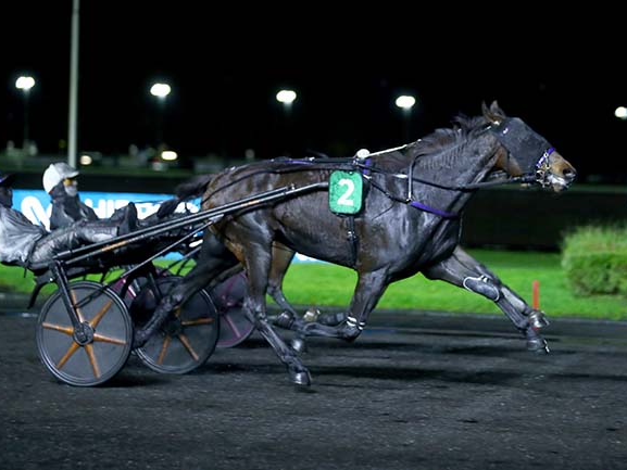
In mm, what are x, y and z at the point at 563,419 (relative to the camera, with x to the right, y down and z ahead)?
(1499, 1108, 14179)

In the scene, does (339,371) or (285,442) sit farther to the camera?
(339,371)

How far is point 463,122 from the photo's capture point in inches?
658

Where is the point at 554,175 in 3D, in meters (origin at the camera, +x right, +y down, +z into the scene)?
(1.61, -0.40, 15.76)

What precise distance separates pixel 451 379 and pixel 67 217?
3.96m

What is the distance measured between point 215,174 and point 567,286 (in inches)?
437

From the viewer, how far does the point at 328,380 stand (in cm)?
1675

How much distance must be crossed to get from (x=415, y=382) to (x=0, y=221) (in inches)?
126

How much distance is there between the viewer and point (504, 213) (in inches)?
1654

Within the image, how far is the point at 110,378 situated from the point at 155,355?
4.57ft

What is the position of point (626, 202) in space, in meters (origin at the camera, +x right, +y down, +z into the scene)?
(5.56, -0.58, 42.03)

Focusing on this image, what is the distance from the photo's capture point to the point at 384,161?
55.0ft

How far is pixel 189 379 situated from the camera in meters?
16.7

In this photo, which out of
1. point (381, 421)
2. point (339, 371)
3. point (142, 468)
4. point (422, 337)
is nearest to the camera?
point (142, 468)

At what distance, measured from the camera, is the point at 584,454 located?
1242 centimetres

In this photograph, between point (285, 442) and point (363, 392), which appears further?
point (363, 392)

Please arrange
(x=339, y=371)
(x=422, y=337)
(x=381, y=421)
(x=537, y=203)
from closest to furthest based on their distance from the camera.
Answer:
(x=381, y=421)
(x=339, y=371)
(x=422, y=337)
(x=537, y=203)

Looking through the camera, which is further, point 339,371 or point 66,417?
point 339,371

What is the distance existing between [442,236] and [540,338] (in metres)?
1.15

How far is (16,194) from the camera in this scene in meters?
30.9

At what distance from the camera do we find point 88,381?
16.0 m

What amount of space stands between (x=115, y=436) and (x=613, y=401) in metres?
3.95

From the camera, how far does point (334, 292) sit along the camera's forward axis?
2804 centimetres
